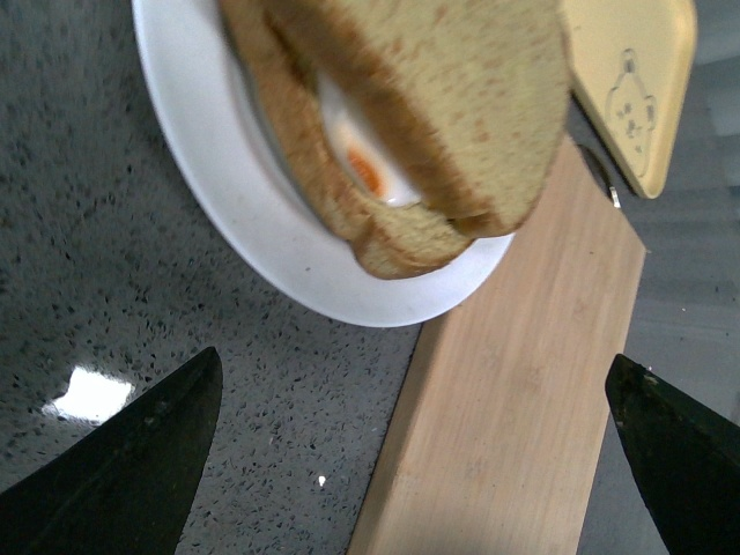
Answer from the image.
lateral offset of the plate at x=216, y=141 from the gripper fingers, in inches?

Should be 2.2 in left.

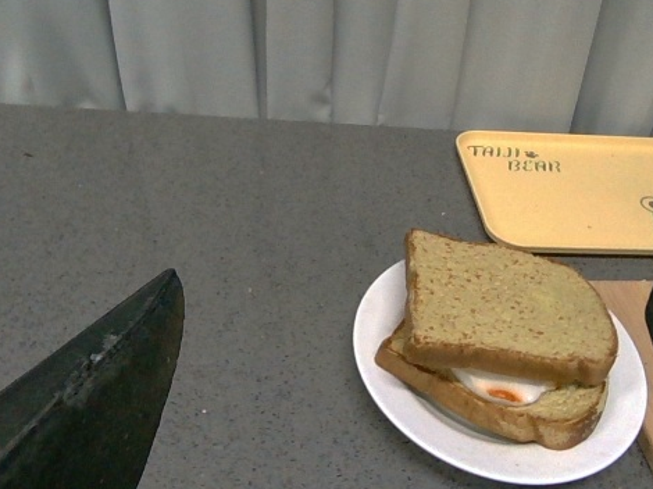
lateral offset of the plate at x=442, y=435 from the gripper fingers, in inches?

Should be 1.6 in right.

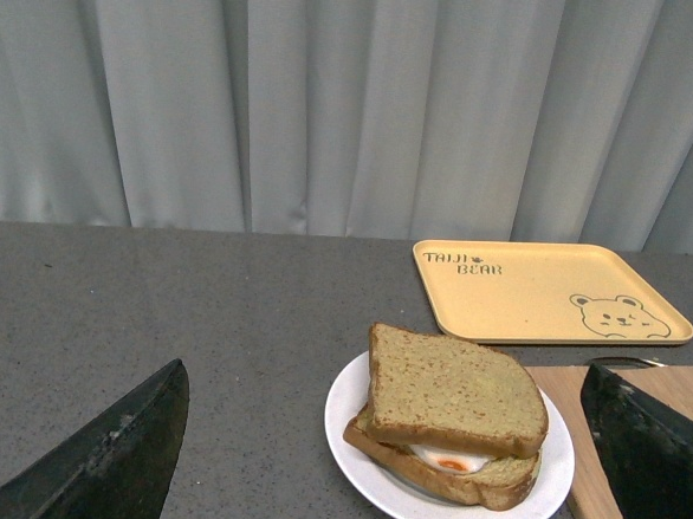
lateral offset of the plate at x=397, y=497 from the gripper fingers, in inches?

Should be 1.3 in right.

